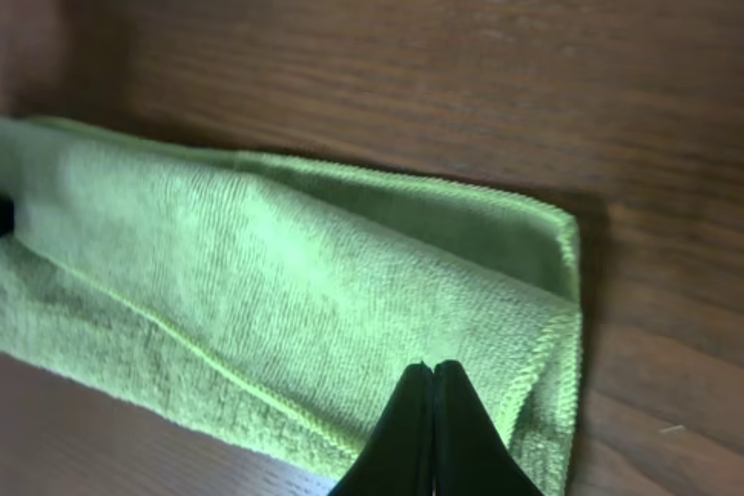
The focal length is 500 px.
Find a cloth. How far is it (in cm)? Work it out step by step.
Location: (227, 283)
Edges: (237, 444), (282, 156)
Size in pixels = √((282 − 237)² + (444 − 156)²) = 291 px
True size ≈ 11.5 cm
Depth = focal length × true size / size in pixels = 500 × 11.5 / 291 = 19.8 cm
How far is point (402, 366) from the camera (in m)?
0.170
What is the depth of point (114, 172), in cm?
21.1
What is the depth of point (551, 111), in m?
0.171
